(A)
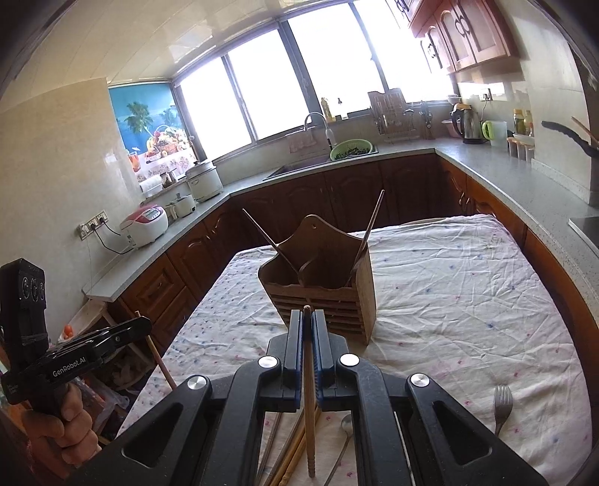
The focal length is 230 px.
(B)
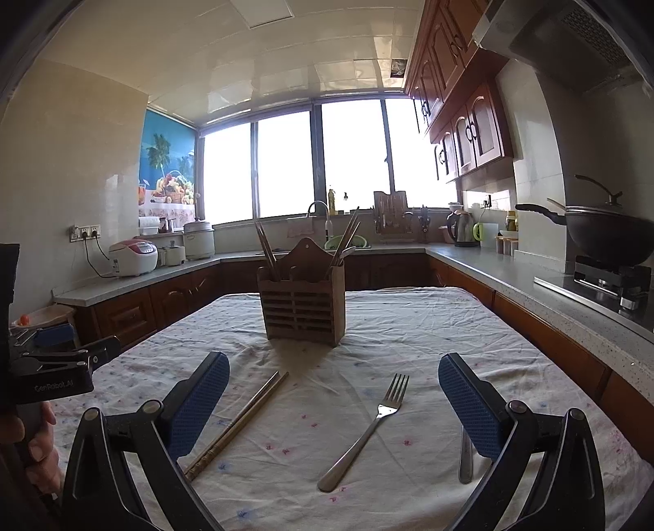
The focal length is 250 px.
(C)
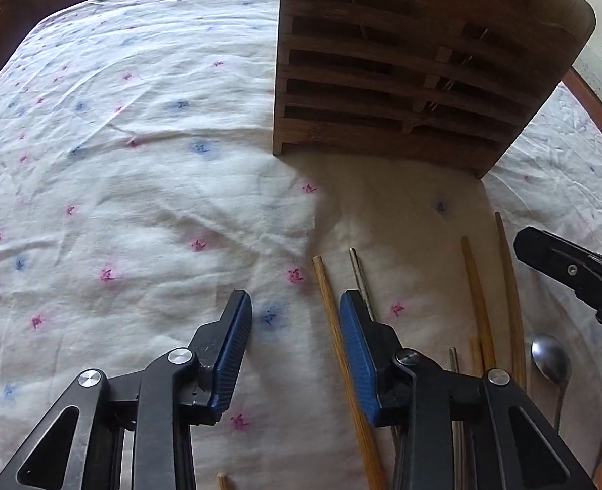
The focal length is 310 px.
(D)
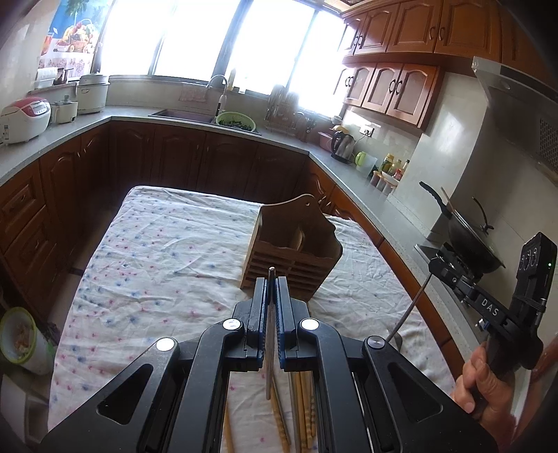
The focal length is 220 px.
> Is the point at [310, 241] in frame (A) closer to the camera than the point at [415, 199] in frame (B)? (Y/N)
Y
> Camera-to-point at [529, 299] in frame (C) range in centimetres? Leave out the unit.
15
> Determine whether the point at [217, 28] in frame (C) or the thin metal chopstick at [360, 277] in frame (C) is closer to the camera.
thin metal chopstick at [360, 277] in frame (C)
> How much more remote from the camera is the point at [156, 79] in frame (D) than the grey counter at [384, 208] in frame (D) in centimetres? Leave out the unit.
48
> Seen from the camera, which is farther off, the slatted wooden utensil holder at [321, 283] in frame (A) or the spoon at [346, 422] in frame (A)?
slatted wooden utensil holder
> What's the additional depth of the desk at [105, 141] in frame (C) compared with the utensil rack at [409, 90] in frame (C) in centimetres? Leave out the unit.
3
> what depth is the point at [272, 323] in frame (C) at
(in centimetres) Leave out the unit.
12
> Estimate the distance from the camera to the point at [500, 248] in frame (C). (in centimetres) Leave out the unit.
16
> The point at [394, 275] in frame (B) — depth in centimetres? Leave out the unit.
156
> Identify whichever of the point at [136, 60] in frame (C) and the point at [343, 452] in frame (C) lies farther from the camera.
point at [136, 60] in frame (C)
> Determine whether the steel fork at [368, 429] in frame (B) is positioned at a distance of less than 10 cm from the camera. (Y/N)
N
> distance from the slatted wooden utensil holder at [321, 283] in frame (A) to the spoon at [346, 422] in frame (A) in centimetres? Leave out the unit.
19
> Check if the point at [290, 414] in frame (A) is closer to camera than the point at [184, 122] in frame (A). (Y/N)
Y
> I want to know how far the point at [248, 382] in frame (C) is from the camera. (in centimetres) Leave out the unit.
11
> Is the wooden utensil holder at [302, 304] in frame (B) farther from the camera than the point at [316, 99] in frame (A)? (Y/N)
N
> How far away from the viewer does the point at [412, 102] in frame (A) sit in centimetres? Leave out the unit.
125
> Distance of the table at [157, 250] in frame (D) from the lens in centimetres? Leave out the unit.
39
